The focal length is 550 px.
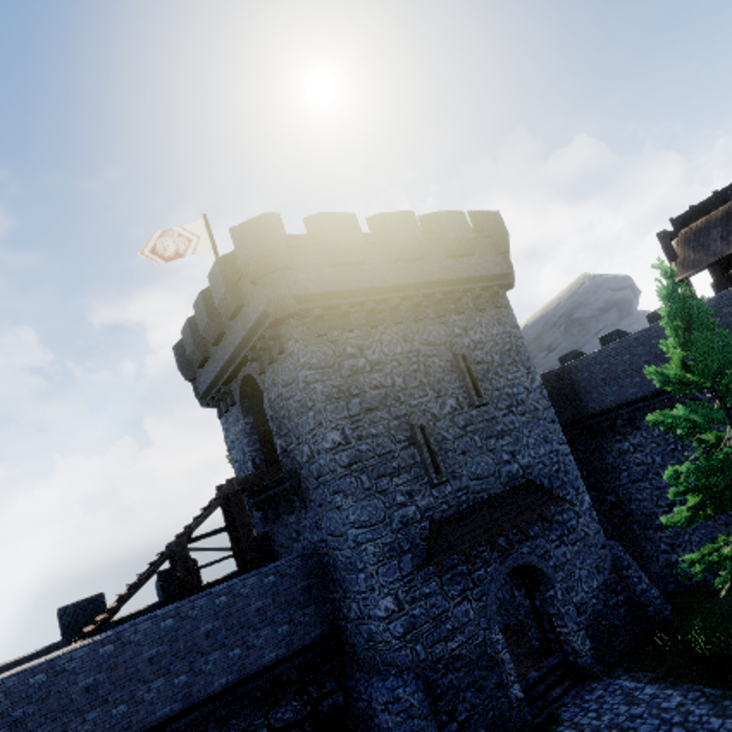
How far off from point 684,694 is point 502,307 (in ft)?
45.7

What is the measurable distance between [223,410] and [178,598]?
7759mm

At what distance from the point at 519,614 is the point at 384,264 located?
603 inches

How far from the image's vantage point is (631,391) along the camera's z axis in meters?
22.5

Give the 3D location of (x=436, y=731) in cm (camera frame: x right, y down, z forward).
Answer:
(192, 957, 1466)

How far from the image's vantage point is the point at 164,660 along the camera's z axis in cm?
1579

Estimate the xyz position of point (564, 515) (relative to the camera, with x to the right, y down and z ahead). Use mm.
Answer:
(7310, 5473, 19773)

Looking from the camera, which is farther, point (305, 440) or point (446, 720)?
point (305, 440)

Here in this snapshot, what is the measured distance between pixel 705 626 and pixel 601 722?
417 centimetres

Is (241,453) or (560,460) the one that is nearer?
(560,460)

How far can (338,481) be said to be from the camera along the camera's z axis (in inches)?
653

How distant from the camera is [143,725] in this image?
49.6 feet

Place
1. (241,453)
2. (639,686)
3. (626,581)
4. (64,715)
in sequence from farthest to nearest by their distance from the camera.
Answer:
(241,453), (626,581), (639,686), (64,715)

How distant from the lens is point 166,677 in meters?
15.7

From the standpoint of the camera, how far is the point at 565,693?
1723cm

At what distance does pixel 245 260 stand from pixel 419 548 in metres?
10.2

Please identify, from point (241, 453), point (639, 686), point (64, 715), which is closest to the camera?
point (64, 715)

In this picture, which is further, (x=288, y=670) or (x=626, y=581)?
(x=626, y=581)

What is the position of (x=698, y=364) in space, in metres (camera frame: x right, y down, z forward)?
(8.09, -0.05, 12.69)

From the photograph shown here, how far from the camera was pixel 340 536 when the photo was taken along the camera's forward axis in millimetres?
16944

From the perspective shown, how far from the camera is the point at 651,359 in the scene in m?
21.4

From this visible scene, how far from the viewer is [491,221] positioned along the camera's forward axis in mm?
22400

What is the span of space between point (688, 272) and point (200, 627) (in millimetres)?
20288
